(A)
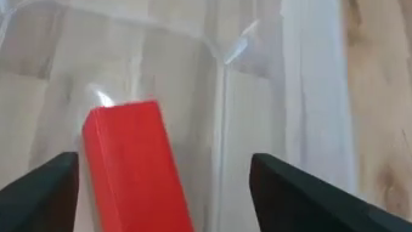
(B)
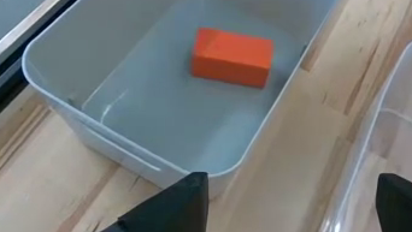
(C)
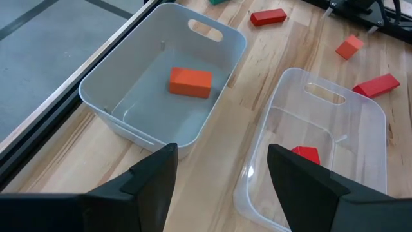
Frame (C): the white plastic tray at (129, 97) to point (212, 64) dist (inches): 5.8
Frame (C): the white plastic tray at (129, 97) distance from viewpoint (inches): 12.2
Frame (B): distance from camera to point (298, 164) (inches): 11.8
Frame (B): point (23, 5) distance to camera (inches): 56.9
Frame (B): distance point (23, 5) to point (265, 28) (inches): 51.6
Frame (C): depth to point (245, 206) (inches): 9.6
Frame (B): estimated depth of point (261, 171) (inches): 11.6
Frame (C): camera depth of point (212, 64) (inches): 14.2
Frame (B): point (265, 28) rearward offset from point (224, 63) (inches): 2.1
